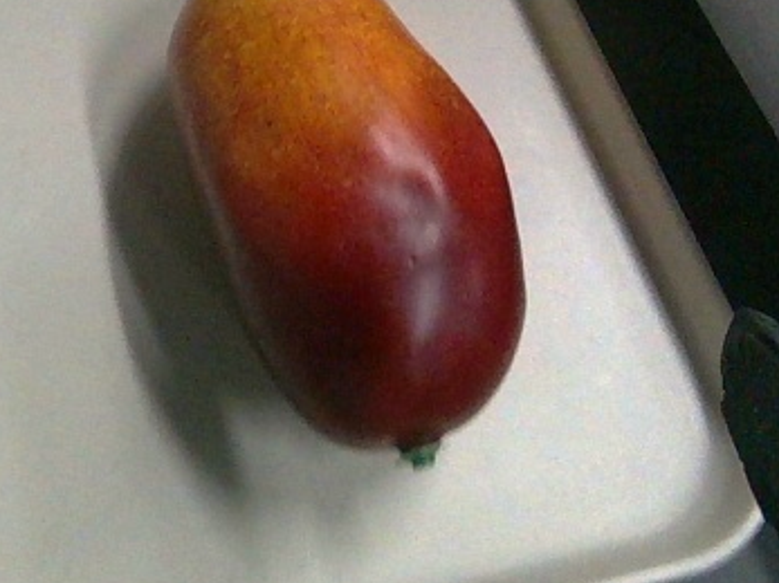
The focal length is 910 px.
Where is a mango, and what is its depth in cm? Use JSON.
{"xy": [344, 182], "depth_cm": 16.0}
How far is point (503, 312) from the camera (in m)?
0.163
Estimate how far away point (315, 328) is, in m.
0.156
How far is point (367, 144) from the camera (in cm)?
16.2
